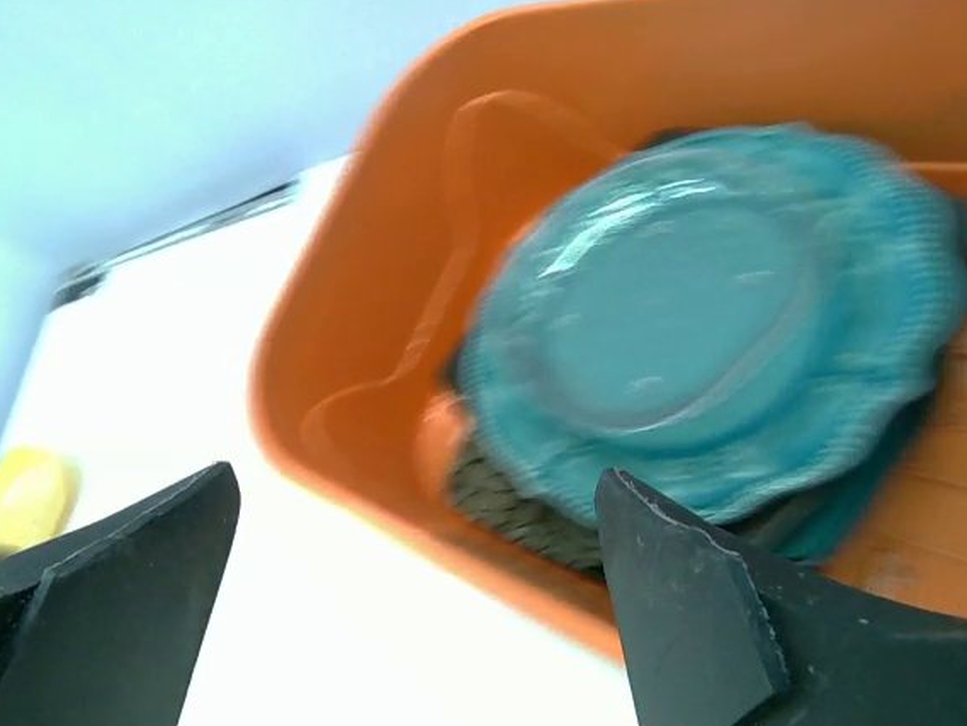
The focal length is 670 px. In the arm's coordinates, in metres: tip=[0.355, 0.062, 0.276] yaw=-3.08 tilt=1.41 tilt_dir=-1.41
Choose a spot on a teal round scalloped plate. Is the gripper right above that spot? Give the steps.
Teal round scalloped plate: pixel (699, 311)
Spot straight below the gripper: (690, 638)
Offset right in the image ≈ 0.048 m
Offset up in the image ≈ 0.123 m
Image right, in the arm's axes = (cos(yaw), sin(yaw)) = (cos(-3.08), sin(-3.08)) = (-0.998, -0.062)
Image up, in the arm's axes = (-sin(yaw), cos(yaw)) = (0.062, -0.998)
Move = offset right · image right + offset up · image up = 0.048 · (-0.998, -0.062) + 0.123 · (0.062, -0.998) = (-0.040, -0.126) m
Goal = tip + move = (0.355, 0.062) + (-0.040, -0.126) = (0.315, -0.064) m
Length of the move = √((-0.040)² + (-0.126)²) = 0.132 m
Lined up (within 0.02 m)? 0.132 ≥ 0.02, so no
